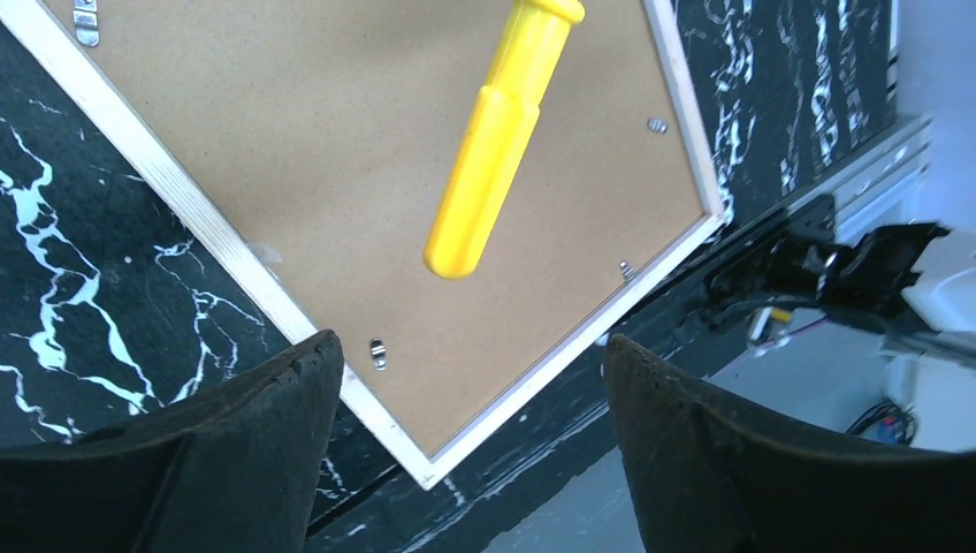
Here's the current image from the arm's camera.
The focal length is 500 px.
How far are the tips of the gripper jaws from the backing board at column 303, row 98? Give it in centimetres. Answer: About 18.0 centimetres straight-line.
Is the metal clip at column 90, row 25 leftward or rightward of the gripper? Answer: left
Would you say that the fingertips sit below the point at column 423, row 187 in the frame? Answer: Yep.
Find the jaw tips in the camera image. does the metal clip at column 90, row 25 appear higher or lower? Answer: In the camera image, the metal clip at column 90, row 25 appears higher than the jaw tips.
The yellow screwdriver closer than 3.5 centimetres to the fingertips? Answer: nope
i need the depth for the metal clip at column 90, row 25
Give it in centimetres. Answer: 21.1 centimetres from the camera.
